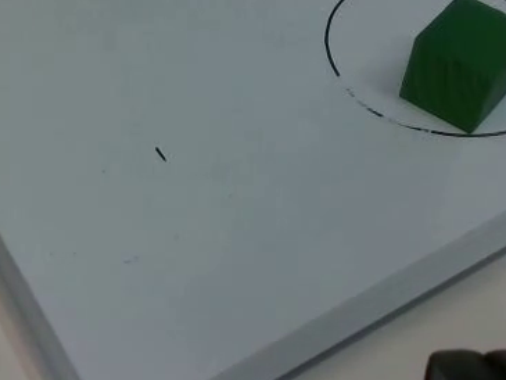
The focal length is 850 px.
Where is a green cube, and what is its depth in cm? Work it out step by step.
Position in the image: (463, 61)
Edge pixels: (436, 117), (492, 7)
Apparent span = √((492 - 436)² + (117 - 7)²) = 123 px
True span ≈ 6.9 cm
Depth = focal length · true span / apparent span = 850 · 6.9 / 123 = 47.7 cm
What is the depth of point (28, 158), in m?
0.509
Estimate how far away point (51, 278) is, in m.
0.454
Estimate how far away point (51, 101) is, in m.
0.538
